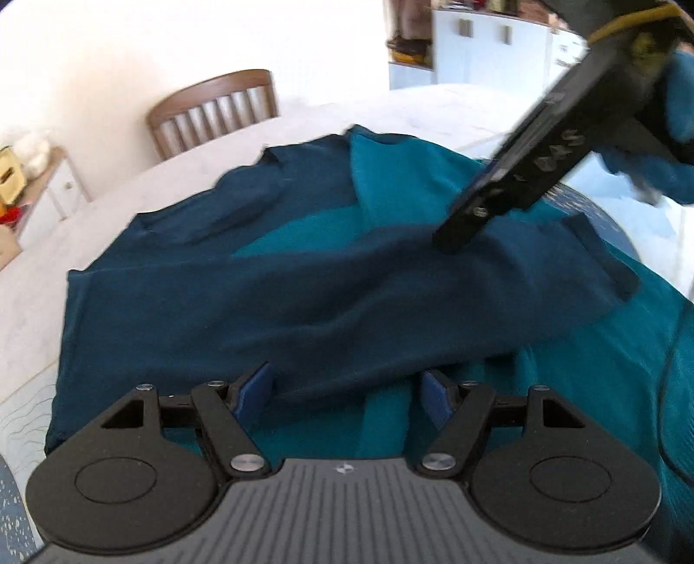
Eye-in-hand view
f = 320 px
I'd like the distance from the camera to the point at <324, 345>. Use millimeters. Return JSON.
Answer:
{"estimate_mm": 167}
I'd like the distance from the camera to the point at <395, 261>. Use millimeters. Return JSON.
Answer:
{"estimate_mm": 192}
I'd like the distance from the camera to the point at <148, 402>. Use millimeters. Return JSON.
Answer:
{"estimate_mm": 79}
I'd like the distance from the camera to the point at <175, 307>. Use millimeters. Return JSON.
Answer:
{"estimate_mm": 202}
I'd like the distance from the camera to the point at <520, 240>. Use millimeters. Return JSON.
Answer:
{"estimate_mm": 200}
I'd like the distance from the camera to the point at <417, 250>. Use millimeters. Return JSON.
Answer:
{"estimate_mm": 193}
